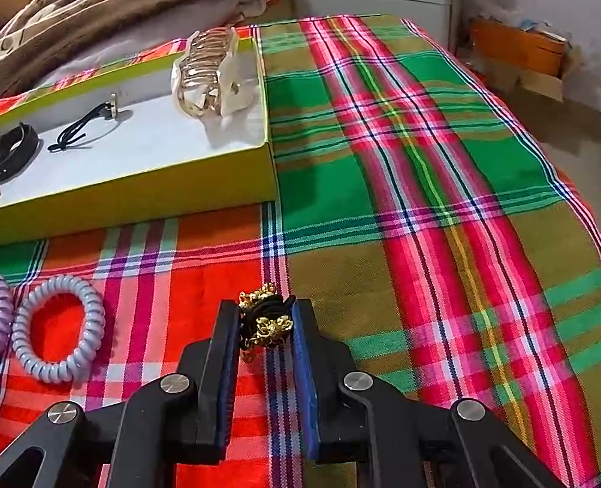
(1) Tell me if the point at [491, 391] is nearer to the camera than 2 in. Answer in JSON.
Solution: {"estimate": false}
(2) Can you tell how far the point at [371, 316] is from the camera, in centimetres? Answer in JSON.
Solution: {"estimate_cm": 13.8}
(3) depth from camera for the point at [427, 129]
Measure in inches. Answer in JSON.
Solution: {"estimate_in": 7.9}
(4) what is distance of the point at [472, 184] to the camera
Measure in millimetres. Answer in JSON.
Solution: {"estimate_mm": 173}
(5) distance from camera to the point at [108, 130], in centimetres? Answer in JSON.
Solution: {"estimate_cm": 24.1}
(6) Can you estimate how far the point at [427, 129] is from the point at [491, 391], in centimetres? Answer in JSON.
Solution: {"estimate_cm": 14.9}
